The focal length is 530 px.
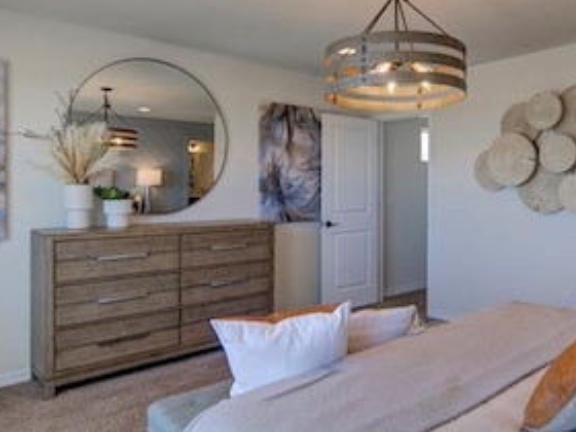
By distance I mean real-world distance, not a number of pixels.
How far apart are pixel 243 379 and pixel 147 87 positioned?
3137mm

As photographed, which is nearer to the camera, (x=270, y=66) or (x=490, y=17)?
(x=490, y=17)

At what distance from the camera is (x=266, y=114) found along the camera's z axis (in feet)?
16.3

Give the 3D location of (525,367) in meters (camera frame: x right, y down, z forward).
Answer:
(0.82, 0.52, 1.67)

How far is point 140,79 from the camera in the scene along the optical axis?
4322mm

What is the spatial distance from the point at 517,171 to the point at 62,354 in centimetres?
354

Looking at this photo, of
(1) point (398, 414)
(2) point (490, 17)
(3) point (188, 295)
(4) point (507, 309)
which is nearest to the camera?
(1) point (398, 414)

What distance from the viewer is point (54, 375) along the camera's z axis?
137 inches

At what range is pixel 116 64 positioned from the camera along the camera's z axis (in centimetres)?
421

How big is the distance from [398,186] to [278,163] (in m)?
2.06

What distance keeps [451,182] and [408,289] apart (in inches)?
83.6

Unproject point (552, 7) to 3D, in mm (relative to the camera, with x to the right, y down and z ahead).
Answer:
(1689, -1319, 3181)

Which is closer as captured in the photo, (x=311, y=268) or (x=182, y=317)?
(x=182, y=317)

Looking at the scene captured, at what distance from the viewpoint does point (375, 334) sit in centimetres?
199

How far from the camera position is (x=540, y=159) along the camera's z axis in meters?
4.05

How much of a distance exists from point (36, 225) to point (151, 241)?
76 cm

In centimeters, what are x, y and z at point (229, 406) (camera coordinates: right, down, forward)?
(-14, 52, 145)

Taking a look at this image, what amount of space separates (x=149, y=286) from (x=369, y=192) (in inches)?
106

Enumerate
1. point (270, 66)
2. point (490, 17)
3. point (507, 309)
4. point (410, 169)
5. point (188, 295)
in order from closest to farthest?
point (507, 309), point (490, 17), point (188, 295), point (270, 66), point (410, 169)

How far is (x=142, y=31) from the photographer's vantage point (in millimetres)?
4165

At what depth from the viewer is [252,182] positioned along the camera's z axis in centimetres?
492

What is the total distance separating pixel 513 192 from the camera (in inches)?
170

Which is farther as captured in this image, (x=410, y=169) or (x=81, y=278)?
(x=410, y=169)
